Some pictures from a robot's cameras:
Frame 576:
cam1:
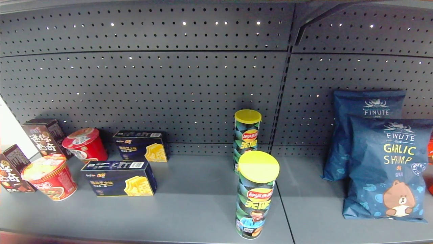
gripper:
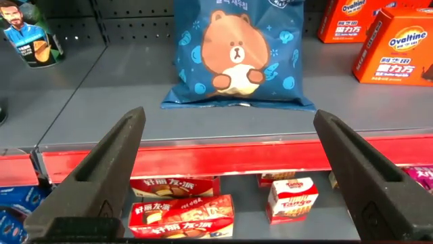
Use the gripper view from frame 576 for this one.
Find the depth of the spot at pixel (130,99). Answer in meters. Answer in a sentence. The camera is separated from the spot at pixel (130,99) by 0.323m.
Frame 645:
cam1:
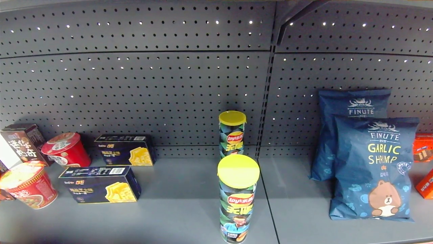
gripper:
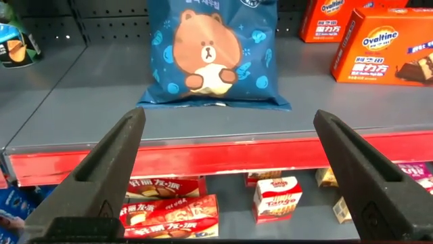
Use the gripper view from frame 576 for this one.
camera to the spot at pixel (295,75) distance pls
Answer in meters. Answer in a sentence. The z-distance from the camera to the spot at pixel (295,75) is 0.275m.
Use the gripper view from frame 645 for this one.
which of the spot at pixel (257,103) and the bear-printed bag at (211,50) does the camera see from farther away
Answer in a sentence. When the spot at pixel (257,103) and the bear-printed bag at (211,50) are compared by camera distance, the farther is the spot at pixel (257,103).
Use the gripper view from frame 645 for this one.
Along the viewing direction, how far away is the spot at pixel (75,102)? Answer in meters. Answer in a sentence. Relative to the camera, the spot at pixel (75,102) sits at a depth of 0.318m.
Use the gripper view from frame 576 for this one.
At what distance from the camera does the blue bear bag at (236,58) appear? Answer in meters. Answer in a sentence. The scene depth at the blue bear bag at (236,58) is 0.255m.
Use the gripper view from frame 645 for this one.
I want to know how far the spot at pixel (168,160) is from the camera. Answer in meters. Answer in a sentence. The spot at pixel (168,160) appears at a camera distance of 0.259m.
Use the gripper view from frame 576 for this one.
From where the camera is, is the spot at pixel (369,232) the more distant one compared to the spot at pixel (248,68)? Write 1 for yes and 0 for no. 0
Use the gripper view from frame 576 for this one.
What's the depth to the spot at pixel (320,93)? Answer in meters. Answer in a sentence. The spot at pixel (320,93) appears at a camera distance of 0.320m.
